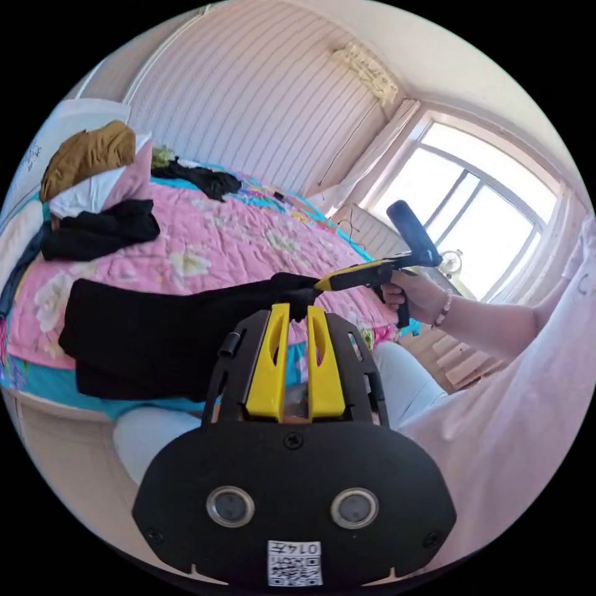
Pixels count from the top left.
Q1. Work out how much farther pixel <317, 224> lies from the camera than pixel <372, 326> does. Round it.
A1. 0.75 m behind.

Q2. Which is further into the scene, pixel <384, 219> or pixel <416, 349>?
A2. It's pixel <384, 219>.

Q3. is pixel <194, 204> more distant from the lens than pixel <356, 389>
Answer yes or no.
A3. Yes

Q4. Can you tell how far pixel <356, 376> is from the camera? Round it.
A4. Pixel <356, 376> sits about 0.07 m away.

